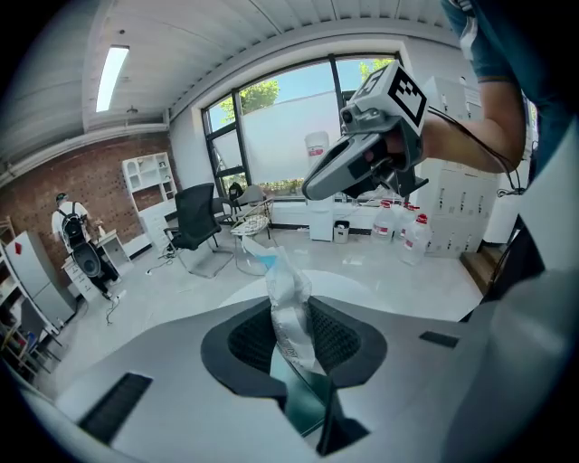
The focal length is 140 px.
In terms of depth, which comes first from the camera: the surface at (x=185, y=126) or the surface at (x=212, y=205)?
The surface at (x=212, y=205) is closest.
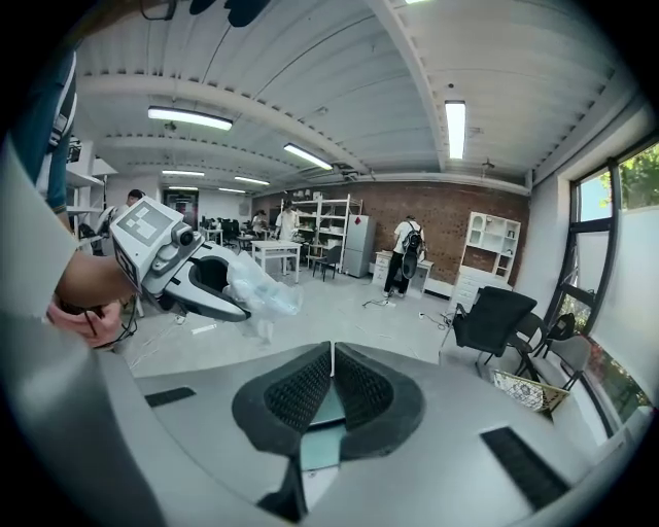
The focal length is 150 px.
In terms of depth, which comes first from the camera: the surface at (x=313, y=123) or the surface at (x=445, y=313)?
The surface at (x=313, y=123) is closest.
